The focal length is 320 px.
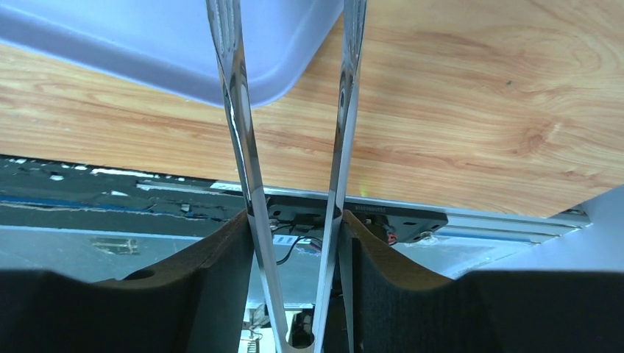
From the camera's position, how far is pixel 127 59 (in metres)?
0.15

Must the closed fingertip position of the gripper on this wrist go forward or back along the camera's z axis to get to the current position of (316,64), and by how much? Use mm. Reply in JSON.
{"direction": "forward", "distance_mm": 19}

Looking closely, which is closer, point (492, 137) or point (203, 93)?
point (203, 93)

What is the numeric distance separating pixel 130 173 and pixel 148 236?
4.84 inches

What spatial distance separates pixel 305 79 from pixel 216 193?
14.9 centimetres

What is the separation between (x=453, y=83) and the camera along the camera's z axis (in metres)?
0.18

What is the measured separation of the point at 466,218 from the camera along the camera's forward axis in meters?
0.36

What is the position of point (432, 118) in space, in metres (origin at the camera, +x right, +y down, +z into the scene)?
(0.082, -0.037, 0.210)

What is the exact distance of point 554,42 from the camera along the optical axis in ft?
0.54

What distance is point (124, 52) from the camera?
15.0cm

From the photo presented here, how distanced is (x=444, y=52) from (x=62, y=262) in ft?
1.59

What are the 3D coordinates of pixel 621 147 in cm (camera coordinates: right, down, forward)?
(25.1, -2.2, 25.2)

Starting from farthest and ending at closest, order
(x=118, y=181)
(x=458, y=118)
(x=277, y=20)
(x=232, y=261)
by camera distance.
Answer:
(x=118, y=181) → (x=458, y=118) → (x=277, y=20) → (x=232, y=261)

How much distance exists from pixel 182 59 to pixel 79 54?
44mm

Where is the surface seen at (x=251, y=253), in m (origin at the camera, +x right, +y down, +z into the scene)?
(-0.024, 0.032, 0.131)

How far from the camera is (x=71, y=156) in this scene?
22.2 centimetres

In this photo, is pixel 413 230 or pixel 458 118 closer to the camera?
pixel 458 118

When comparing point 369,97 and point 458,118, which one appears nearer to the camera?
point 369,97

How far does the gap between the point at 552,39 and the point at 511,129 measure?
2.95 inches

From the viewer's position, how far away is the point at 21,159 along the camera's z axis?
22.4cm

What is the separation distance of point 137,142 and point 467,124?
0.741 ft

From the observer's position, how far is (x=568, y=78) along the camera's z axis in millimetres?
186

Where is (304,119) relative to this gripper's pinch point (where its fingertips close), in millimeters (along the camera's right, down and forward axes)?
(3, -55, 55)

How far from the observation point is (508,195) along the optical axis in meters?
0.32

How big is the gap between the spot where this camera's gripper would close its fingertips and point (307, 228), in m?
0.20

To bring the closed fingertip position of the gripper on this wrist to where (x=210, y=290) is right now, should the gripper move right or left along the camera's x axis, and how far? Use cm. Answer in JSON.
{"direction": "left", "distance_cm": 1.8}

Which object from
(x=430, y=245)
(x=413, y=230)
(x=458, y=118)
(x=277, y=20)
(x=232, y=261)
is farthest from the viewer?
(x=430, y=245)
